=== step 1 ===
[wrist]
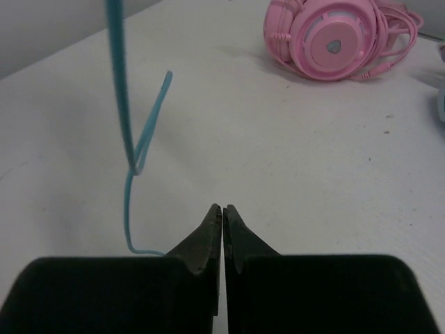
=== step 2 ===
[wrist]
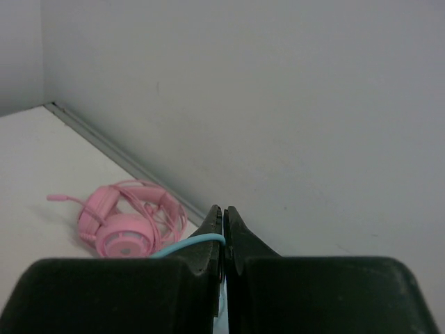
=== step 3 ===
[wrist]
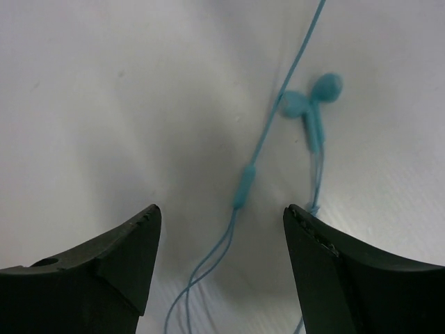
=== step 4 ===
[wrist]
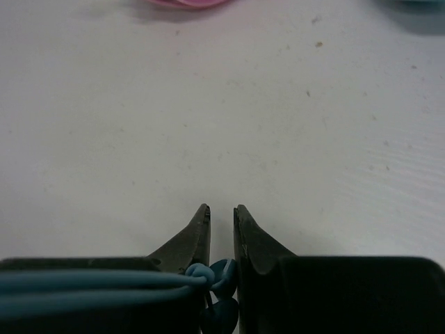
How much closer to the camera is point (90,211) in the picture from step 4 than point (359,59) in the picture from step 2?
20.3 cm
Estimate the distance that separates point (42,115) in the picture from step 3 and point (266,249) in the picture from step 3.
approx. 16.1 cm
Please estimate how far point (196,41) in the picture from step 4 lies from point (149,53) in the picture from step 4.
approx. 5.1 cm
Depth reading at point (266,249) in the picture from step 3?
approx. 15.2 cm
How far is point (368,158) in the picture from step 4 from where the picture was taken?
approx. 17.7 cm
